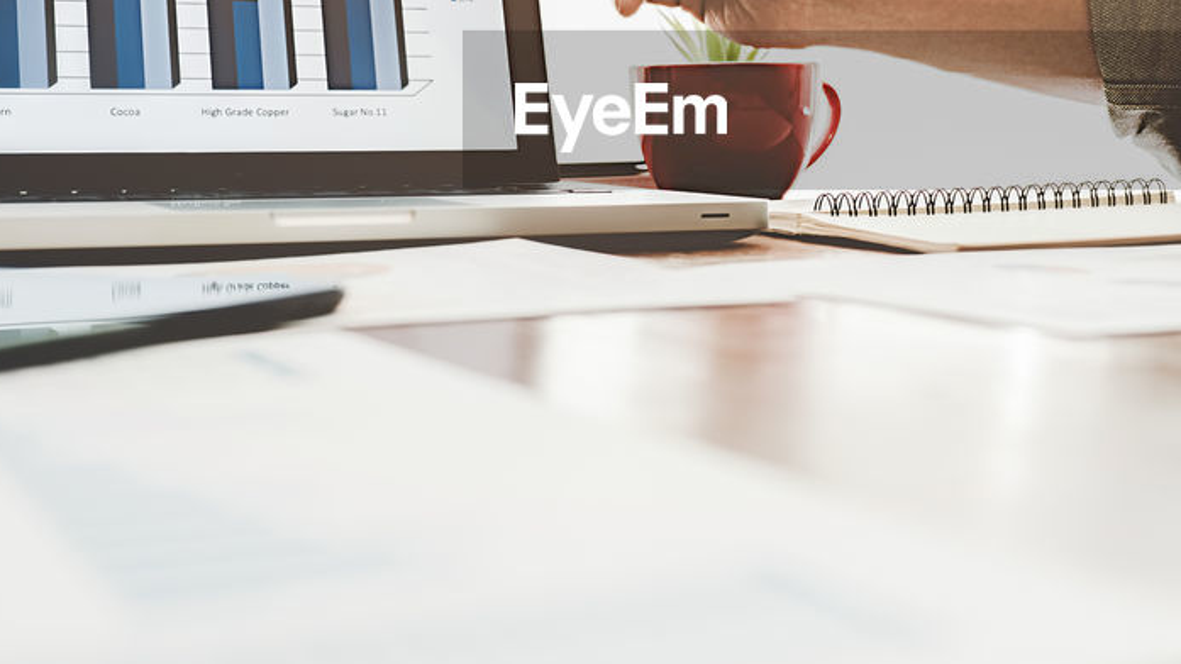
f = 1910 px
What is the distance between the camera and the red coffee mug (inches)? 31.5 inches
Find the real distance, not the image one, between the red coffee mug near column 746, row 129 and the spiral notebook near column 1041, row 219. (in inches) 5.4 inches
